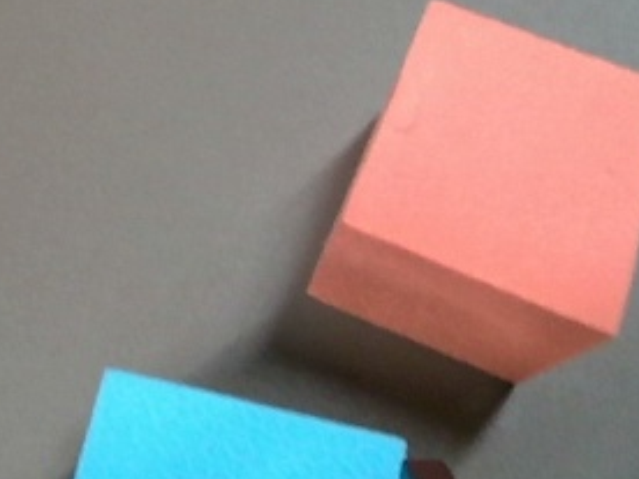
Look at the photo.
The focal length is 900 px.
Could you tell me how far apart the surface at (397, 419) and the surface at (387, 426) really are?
0.3 cm

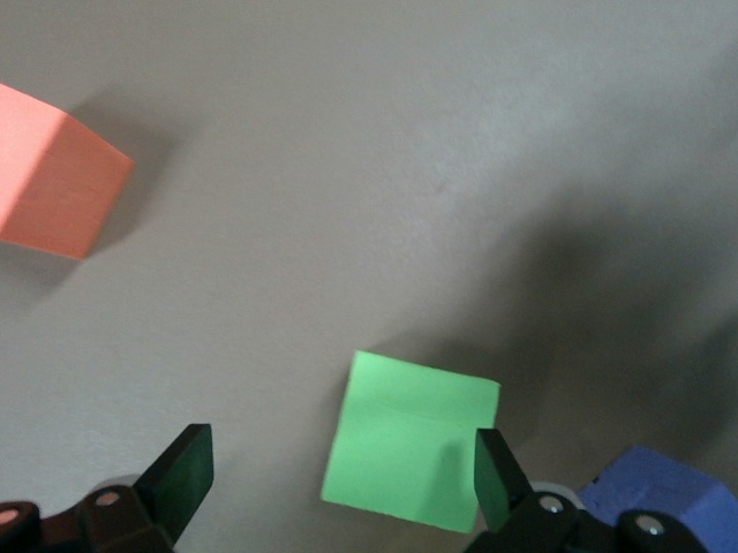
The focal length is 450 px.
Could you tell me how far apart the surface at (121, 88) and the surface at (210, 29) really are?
6.2 cm

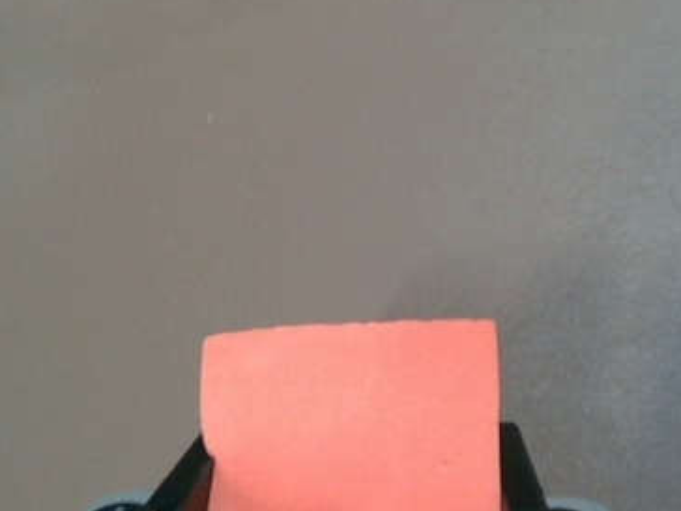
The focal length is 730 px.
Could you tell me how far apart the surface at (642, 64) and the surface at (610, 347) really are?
10.3 cm

